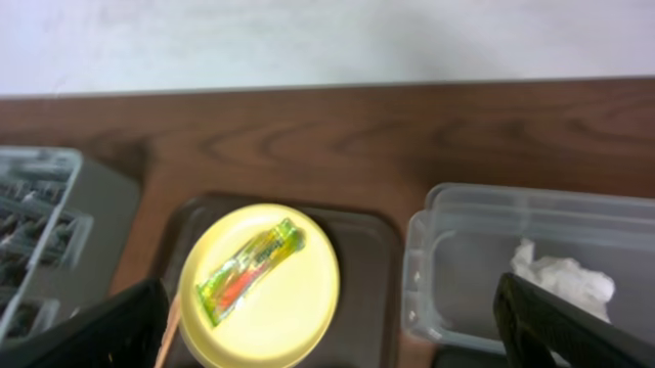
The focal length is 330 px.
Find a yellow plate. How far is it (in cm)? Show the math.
Location: (269, 333)
Edges: (179, 286), (338, 286)
Apparent span = 338 - 179 = 159 px
True span: about 18.6 cm
Distance = focal length * true span / apparent span = 330 * 18.6 / 159 = 38.6 cm
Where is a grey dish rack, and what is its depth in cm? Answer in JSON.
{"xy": [69, 200], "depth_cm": 36.7}
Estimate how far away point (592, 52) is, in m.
0.398
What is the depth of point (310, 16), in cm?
39.2
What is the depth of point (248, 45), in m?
0.443
